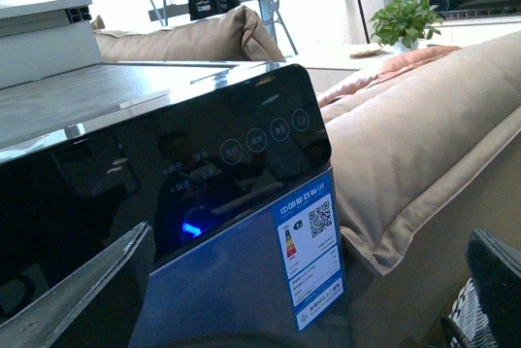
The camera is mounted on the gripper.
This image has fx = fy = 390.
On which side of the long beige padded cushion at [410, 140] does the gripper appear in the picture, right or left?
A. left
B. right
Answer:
A
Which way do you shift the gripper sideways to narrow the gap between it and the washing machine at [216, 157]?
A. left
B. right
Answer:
A
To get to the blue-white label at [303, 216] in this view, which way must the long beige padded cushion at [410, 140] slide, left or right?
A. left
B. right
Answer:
A
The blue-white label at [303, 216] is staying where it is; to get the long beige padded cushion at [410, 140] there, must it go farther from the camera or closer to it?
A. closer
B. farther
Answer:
A
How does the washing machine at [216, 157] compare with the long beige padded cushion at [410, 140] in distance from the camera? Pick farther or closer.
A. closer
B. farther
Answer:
A
